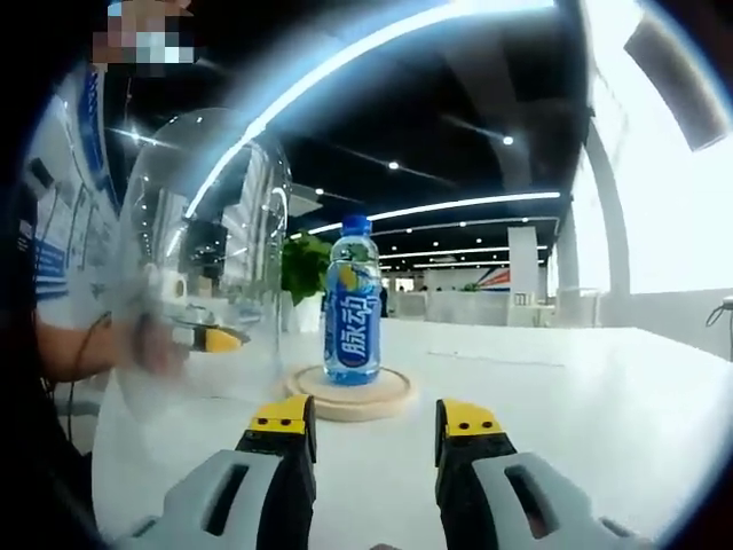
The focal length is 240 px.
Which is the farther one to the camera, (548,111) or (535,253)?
(535,253)

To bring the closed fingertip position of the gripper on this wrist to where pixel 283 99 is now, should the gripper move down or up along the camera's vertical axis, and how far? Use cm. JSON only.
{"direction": "up", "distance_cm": 177.0}

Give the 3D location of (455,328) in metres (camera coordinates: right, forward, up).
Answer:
(0.322, 0.936, -0.187)

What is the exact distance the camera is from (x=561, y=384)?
0.247 m

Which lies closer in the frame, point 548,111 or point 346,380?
point 346,380

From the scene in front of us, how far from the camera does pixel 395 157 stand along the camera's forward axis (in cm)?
302.3

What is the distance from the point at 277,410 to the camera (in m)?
0.082

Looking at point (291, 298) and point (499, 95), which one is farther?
point (499, 95)

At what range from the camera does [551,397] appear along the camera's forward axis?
0.715ft

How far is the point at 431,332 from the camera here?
2.736 feet

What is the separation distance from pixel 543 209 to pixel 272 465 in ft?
16.686

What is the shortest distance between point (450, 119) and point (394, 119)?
0.655 m

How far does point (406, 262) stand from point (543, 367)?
4.685 metres

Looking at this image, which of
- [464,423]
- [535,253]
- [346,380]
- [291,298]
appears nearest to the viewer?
[464,423]

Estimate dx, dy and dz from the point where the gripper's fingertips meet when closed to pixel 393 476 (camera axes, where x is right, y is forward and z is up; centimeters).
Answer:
(0.0, -0.4, -7.5)

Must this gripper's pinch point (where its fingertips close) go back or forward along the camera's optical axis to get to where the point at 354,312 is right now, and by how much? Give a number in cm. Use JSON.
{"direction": "forward", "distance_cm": 14.6}

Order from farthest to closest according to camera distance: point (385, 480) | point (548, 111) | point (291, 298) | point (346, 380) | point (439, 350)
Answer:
1. point (548, 111)
2. point (291, 298)
3. point (439, 350)
4. point (346, 380)
5. point (385, 480)

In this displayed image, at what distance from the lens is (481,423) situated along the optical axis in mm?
72

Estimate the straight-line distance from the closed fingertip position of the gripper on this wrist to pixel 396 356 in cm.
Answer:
36.5

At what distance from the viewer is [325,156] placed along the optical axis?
9.917 feet

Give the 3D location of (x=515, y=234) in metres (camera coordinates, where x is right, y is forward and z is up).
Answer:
(3.010, 4.524, 1.031)

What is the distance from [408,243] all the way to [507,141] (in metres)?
3.042

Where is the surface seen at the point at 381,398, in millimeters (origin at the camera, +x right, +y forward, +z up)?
(6, 237, -123)

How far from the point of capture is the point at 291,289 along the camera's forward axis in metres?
0.660

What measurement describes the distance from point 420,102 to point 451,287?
11.792ft

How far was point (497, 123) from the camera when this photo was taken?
2133 mm

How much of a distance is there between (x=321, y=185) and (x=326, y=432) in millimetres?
4030
